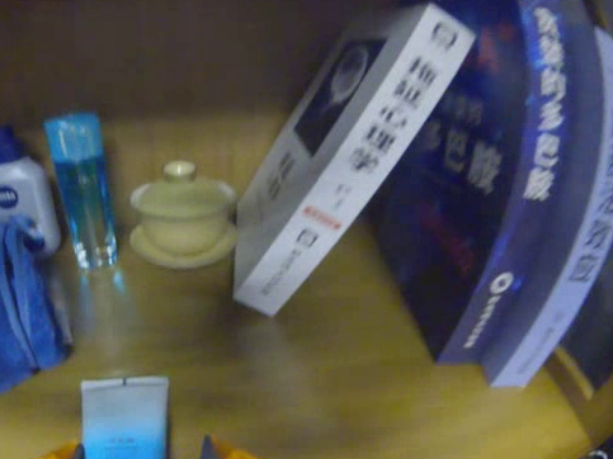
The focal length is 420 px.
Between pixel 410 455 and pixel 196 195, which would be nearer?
pixel 410 455

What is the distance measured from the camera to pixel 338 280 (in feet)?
1.064

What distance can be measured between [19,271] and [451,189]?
0.260 meters

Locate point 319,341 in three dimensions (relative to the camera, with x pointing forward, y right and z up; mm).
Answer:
(254, 11, -79)

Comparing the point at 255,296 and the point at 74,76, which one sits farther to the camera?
the point at 74,76

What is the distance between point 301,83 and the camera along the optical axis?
37.2 centimetres

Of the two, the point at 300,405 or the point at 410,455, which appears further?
the point at 300,405

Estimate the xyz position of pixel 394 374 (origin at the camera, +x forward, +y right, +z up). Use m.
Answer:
(0.235, 0.058, -0.094)

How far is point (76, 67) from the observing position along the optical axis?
29.6 cm

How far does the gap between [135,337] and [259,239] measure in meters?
0.110

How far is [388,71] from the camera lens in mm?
203

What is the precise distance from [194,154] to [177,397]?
0.259 m

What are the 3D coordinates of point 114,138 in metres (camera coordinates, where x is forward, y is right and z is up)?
(0.338, -0.164, 0.099)

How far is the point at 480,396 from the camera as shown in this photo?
22.5 centimetres

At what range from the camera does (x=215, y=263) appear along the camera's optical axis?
0.312 m

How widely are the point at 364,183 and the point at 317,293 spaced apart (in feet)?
0.376

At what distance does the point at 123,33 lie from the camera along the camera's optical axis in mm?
298

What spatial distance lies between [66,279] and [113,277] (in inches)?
1.52

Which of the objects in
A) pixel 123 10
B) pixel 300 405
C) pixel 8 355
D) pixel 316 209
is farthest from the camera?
pixel 123 10

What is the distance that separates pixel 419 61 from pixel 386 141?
0.183 ft

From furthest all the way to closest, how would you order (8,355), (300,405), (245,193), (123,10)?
(245,193) > (123,10) > (300,405) > (8,355)

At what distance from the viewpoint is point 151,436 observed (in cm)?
15.0

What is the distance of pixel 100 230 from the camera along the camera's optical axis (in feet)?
0.955
